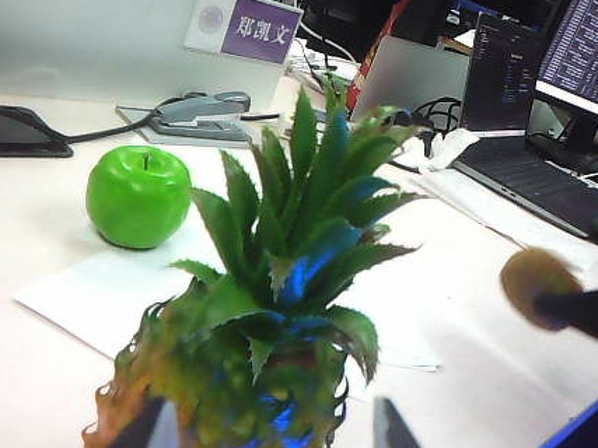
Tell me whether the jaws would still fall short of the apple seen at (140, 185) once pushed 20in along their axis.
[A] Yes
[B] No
[B]

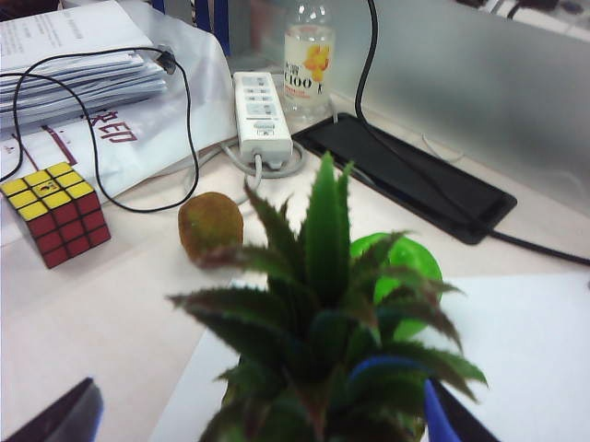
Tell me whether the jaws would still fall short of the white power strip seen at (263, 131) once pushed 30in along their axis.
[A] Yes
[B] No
[B]

